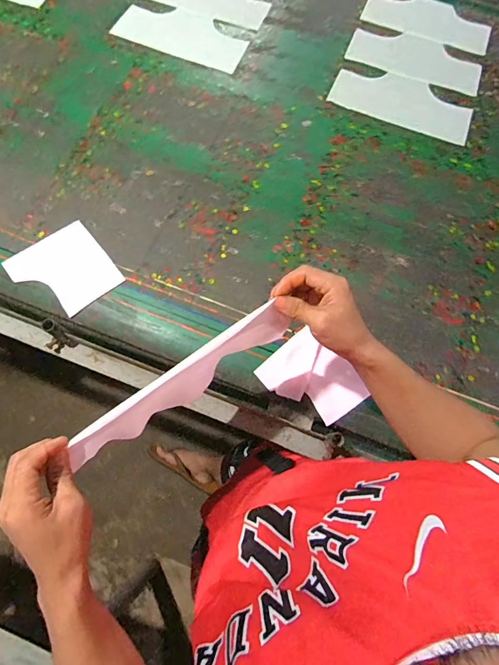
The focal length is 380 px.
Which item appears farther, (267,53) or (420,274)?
(267,53)

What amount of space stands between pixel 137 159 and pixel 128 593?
1327 mm

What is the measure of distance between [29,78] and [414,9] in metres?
0.936

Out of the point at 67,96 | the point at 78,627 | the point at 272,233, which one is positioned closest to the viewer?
the point at 78,627

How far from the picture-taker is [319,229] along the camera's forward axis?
727 mm

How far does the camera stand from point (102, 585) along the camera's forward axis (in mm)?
1245

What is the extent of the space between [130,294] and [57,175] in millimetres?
308

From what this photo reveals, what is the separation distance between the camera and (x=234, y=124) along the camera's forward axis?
809mm

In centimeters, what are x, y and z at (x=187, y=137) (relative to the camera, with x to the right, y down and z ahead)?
(-13.1, -41.0, 79.3)

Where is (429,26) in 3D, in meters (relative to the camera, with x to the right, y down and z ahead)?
(0.447, -0.761, 0.941)

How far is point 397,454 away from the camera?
0.603 meters

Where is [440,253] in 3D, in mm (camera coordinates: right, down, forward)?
(360, -149, 711)

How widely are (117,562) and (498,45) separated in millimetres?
1860

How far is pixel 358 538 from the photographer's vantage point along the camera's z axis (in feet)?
1.020

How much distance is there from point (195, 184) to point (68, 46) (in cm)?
48.6

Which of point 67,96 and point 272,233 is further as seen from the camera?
point 67,96

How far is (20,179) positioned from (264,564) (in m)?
0.782

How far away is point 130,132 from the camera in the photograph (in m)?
0.787

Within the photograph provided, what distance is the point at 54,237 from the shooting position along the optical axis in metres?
0.691

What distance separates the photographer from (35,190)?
28.36 inches

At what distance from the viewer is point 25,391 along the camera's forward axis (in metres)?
1.512

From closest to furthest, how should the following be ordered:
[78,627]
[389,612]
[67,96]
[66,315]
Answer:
1. [389,612]
2. [78,627]
3. [66,315]
4. [67,96]

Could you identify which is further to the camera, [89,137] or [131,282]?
[89,137]
